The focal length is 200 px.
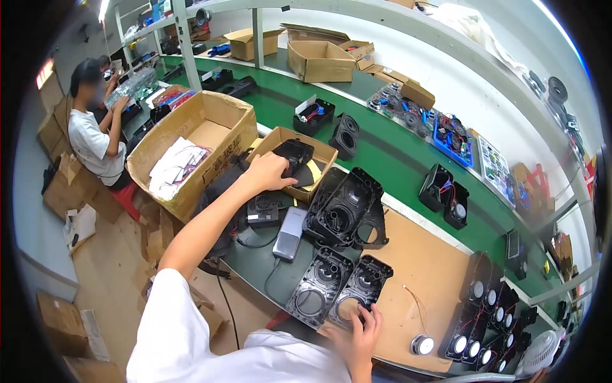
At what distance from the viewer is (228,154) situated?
0.52 metres

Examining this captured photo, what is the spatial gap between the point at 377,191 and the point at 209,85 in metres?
0.99

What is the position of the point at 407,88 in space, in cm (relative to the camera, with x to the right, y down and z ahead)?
(49.7, -53.9, 82.0)

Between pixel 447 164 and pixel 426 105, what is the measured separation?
0.37m

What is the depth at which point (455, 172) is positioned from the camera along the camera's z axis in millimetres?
684

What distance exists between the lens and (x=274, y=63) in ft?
3.92

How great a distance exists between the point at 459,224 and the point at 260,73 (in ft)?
4.37

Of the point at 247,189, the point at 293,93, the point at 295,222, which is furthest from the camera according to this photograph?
the point at 293,93

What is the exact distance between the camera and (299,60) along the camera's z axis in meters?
0.83

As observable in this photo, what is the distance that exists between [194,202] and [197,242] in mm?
225

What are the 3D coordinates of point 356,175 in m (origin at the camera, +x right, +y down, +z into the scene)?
(0.108, -0.042, 0.461)

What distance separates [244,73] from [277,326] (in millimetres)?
1482

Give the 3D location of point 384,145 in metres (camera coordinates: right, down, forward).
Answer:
(0.263, -0.172, 0.662)

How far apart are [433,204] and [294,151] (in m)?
0.50

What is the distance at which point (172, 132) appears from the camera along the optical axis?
567 mm

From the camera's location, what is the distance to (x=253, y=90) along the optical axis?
799 millimetres

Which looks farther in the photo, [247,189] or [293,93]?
[293,93]

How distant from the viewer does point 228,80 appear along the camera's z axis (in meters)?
0.90

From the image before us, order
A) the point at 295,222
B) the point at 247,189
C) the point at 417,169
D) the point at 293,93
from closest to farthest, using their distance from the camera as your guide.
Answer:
the point at 247,189
the point at 295,222
the point at 417,169
the point at 293,93

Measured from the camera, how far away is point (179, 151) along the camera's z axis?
0.55 m

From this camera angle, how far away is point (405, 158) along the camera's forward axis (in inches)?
25.40

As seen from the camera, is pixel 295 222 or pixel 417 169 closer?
pixel 295 222
